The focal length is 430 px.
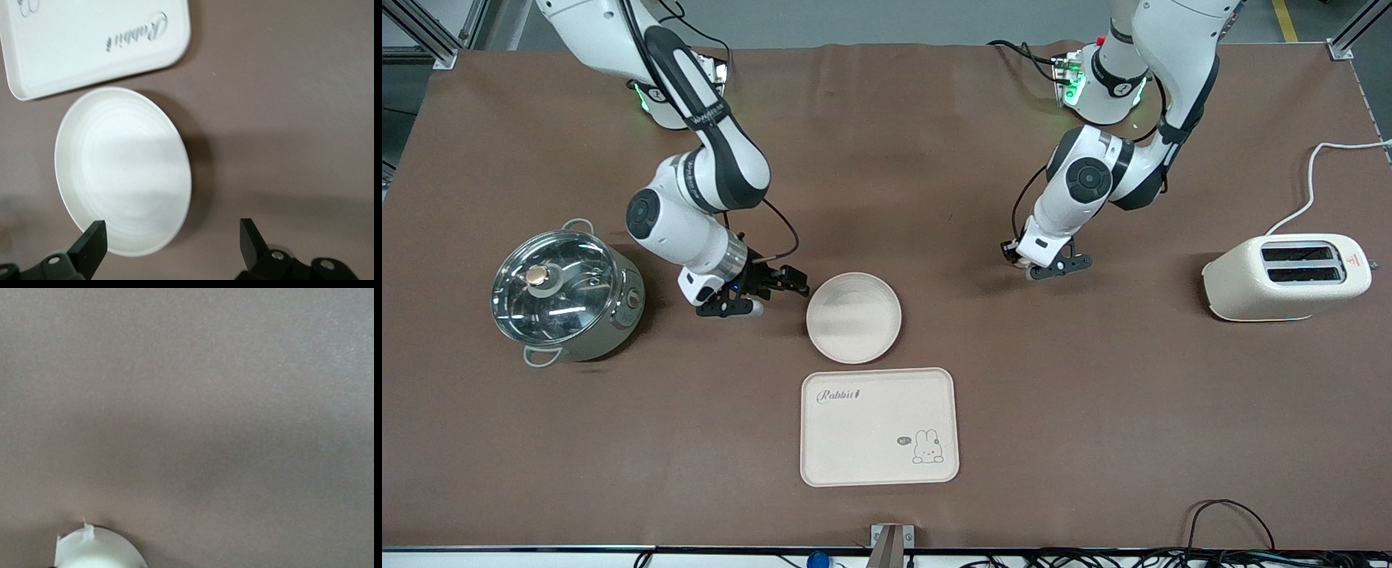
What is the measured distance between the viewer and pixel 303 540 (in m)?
0.173

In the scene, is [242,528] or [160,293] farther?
[242,528]

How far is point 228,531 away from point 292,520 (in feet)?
0.084

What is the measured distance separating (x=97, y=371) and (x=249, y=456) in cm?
6.4

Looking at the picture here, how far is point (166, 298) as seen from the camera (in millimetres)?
148

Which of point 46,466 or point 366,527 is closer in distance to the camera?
point 46,466

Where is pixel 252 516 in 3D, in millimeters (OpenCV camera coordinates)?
(25, 34, 168)

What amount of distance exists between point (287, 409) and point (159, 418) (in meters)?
0.047

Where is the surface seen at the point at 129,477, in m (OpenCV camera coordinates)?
(-0.022, 0.018, 0.157)

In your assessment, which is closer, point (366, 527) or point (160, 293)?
point (160, 293)

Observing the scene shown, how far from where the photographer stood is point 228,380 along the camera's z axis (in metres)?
0.156

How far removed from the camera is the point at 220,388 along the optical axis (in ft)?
0.512

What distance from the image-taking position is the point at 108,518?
0.159 metres

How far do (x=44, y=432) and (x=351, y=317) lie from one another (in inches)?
4.56

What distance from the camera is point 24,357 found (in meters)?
0.143

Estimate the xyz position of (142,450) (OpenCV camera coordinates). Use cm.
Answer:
(-1.7, 0.9, 15.6)

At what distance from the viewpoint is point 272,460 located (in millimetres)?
165

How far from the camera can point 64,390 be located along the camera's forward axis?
0.483ft

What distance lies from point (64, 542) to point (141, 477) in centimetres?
3.7

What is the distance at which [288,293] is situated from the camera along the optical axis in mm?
154

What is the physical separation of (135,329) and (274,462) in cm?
7.1
